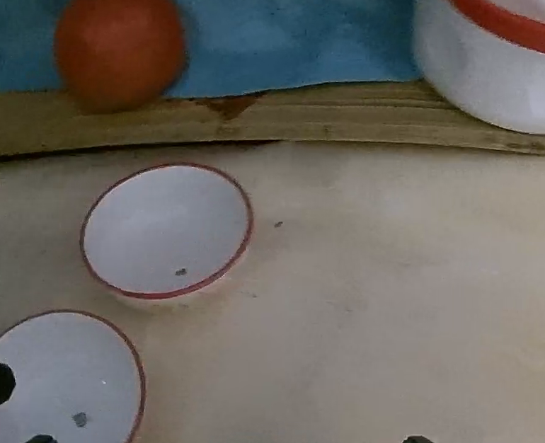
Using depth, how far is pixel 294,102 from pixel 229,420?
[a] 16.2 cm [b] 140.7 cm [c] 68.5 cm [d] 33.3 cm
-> [a]
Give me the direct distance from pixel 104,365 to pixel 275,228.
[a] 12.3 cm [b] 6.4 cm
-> [a]
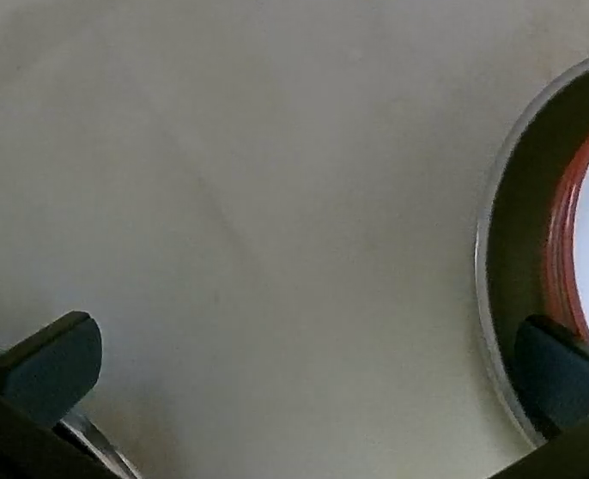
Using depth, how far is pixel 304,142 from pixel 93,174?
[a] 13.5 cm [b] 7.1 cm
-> [b]
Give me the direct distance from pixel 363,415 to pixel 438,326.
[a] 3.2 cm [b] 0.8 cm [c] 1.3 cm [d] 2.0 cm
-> [a]
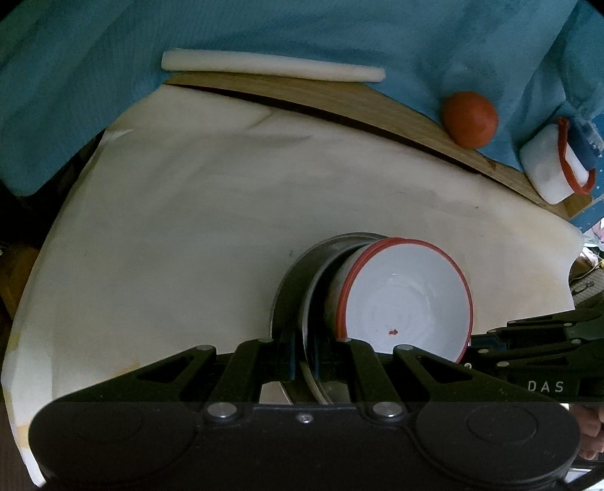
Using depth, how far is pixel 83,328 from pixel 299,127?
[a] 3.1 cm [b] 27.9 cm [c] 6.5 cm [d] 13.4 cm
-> [b]
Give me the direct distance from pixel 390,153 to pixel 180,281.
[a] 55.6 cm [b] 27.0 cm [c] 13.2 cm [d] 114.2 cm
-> [b]
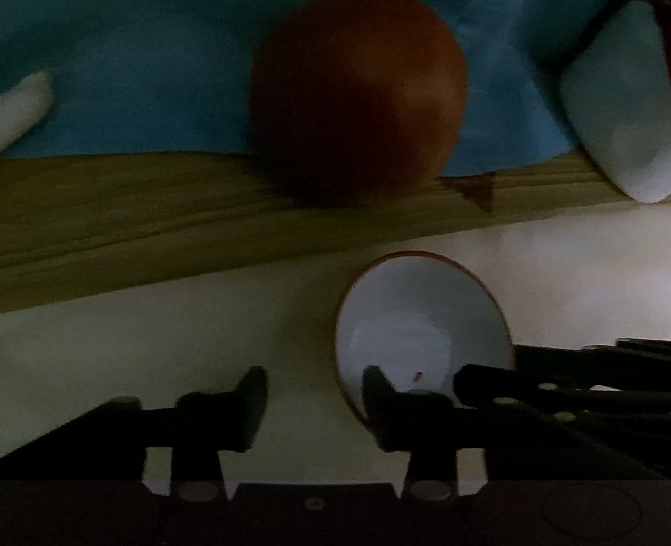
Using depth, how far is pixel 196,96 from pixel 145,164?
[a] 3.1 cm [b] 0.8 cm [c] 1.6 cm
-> [a]
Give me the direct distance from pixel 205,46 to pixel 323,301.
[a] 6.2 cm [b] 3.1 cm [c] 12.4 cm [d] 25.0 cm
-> [c]
